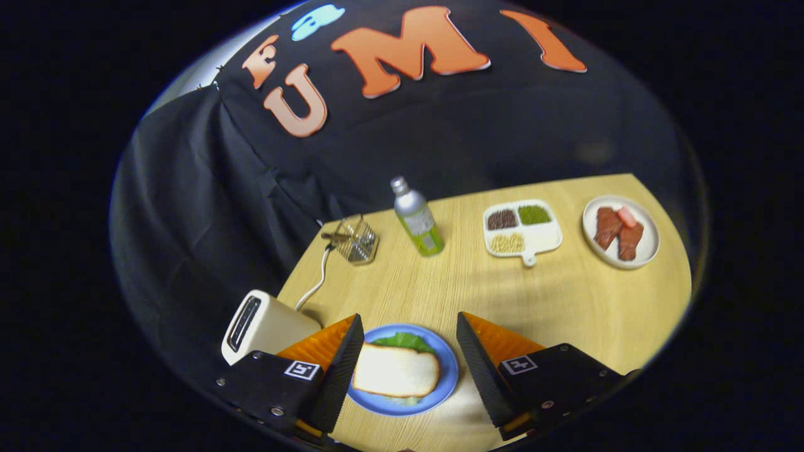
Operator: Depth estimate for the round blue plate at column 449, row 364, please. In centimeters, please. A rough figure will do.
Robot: 23 centimeters
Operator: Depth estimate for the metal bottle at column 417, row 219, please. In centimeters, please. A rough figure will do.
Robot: 37 centimeters
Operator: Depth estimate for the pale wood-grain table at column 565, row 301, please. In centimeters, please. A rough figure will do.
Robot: 23 centimeters
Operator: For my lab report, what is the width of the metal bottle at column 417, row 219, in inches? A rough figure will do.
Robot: 2 inches
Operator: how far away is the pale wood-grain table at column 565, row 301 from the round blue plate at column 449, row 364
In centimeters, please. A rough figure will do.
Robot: 21 centimeters
